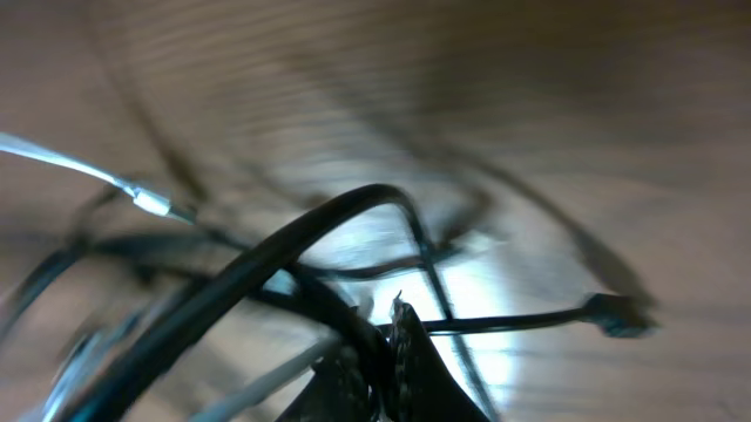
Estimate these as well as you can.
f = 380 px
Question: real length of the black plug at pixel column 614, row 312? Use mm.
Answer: Approximately 26 mm

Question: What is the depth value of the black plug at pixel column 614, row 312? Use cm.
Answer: Approximately 15.1 cm

